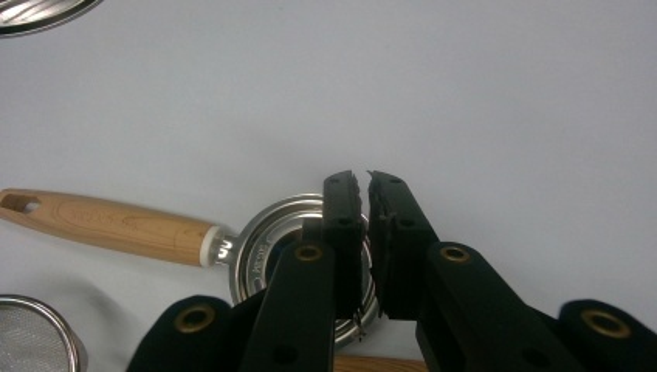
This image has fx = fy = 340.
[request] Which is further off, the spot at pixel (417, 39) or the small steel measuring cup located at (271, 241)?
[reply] The spot at pixel (417, 39)
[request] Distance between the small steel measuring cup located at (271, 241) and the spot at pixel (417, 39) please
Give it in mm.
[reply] 181 mm
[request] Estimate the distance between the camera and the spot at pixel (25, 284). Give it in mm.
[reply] 166 mm
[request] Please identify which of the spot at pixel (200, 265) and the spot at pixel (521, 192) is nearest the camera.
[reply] The spot at pixel (200, 265)
